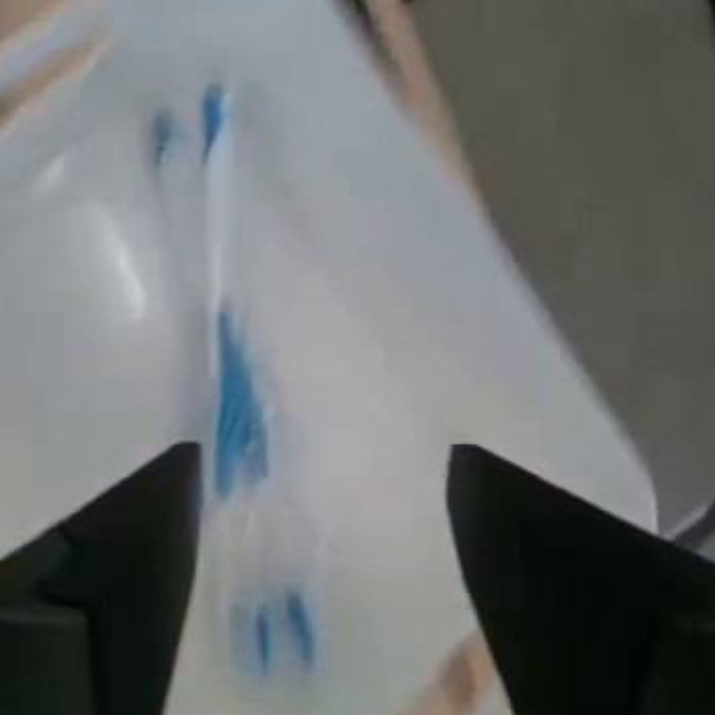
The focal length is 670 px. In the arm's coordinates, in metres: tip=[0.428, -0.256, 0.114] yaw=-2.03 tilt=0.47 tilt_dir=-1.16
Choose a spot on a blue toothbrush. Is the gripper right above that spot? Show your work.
Blue toothbrush: at (228, 403)
Going straight down, the gripper lands at: (187, 413)
Gap right in the image: about 0.013 m
Gap up in the image: about 0.003 m
Image right, in the arm's axes = (cos(yaw), sin(yaw)) = (cos(-2.03), sin(-2.03)) = (-0.443, -0.896)
Image up, in the arm's axes = (-sin(yaw), cos(yaw)) = (0.896, -0.443)
Move = gap right * image right + gap up * image up = 0.013 * (-0.443, -0.896) + 0.003 * (0.896, -0.443) = (-0.003, -0.013) m
Goal = tip + move = (0.428, -0.256) + (-0.003, -0.013) = (0.425, -0.269) m
Length of the move = sqrt((-0.003)^2 + (-0.013)^2) = 0.013 m
Lined up (within 0.02 m)? 0.013 < 0.02, so yes
